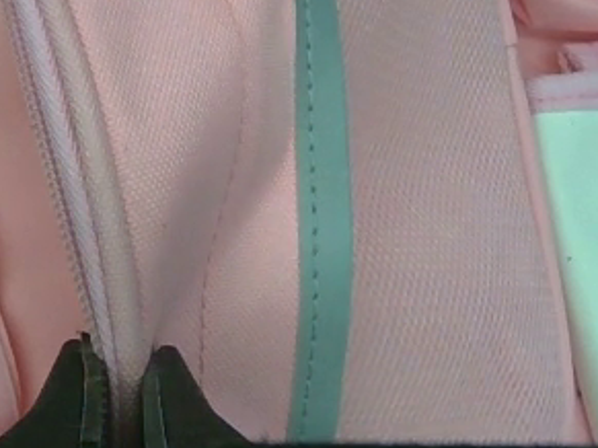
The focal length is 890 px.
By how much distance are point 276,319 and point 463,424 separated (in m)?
0.059

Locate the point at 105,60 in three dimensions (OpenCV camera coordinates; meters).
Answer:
(-0.033, -0.028, 0.147)

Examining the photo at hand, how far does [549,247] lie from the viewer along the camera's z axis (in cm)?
23.7

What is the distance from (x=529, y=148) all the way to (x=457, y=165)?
2.5cm

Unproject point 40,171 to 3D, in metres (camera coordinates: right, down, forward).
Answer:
(-0.068, -0.014, 0.228)

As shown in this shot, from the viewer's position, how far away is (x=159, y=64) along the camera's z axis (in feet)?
0.507

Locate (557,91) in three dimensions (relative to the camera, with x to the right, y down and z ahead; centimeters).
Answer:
(7.0, -3.7, 26.0)

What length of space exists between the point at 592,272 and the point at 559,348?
0.029 metres

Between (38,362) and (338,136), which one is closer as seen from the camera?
(338,136)

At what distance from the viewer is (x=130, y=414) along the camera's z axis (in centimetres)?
10.3

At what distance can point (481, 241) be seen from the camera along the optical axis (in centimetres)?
22.6

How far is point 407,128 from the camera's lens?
0.222m

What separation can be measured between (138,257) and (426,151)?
4.08 inches

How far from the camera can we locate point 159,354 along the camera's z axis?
130mm

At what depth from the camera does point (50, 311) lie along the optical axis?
22.5 cm

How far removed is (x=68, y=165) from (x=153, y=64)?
2.7 centimetres

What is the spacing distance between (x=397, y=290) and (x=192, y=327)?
2.49 inches

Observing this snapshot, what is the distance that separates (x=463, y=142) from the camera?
0.230 metres

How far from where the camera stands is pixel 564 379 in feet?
0.753
